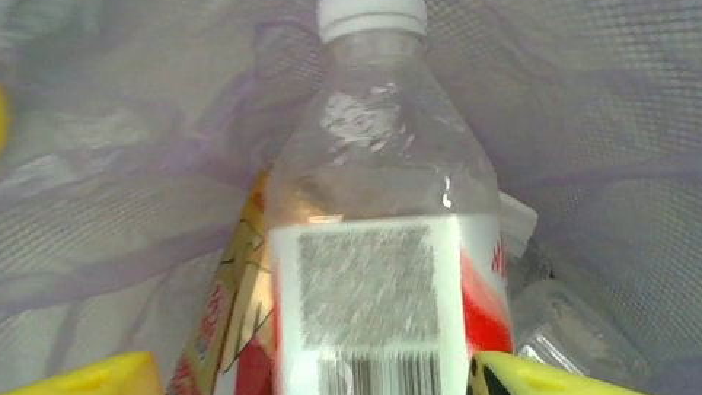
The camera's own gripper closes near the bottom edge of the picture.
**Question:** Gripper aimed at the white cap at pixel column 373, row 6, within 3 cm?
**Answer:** no

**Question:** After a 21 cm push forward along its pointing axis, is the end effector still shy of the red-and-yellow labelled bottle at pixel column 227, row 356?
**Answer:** no

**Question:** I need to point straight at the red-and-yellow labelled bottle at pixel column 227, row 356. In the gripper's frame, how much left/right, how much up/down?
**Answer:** left: 3.4 cm / down: 10.8 cm

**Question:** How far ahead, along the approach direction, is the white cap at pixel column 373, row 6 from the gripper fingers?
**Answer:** 9.7 cm

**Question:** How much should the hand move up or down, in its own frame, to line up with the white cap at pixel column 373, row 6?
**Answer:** up: 4.2 cm

